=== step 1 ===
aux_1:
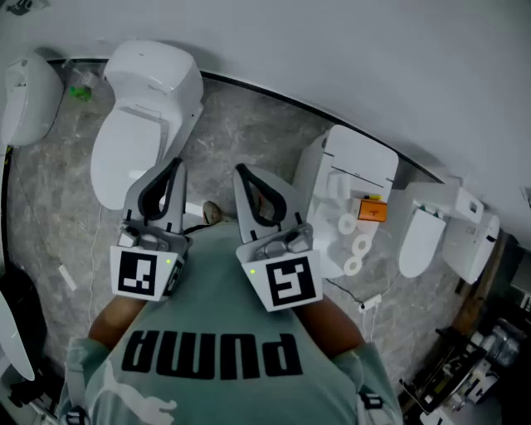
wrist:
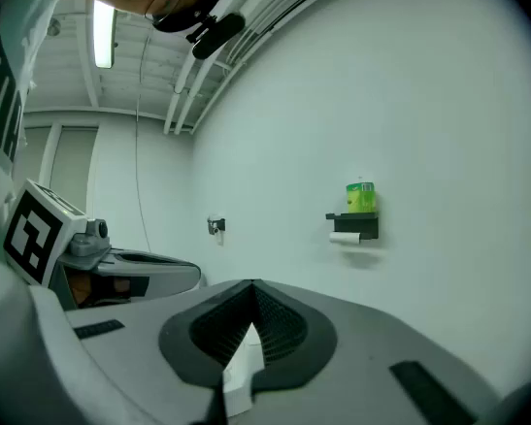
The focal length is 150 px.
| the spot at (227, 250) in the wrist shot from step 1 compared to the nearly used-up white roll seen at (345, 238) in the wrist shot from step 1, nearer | The nearly used-up white roll seen at (345, 238) in the wrist shot from step 1 |
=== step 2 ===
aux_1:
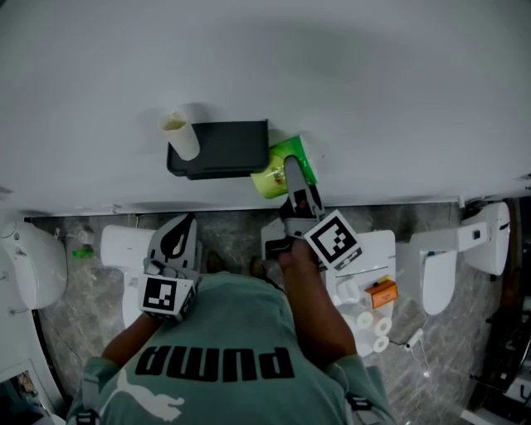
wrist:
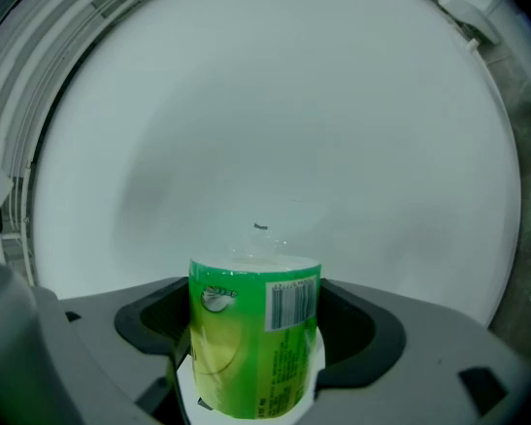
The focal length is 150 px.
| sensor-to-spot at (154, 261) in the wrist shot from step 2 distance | 0.2 meters |
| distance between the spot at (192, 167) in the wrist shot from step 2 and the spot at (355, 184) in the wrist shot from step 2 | 0.2 meters |
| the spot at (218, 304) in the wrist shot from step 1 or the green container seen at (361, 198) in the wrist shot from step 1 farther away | The green container seen at (361, 198) in the wrist shot from step 1 |
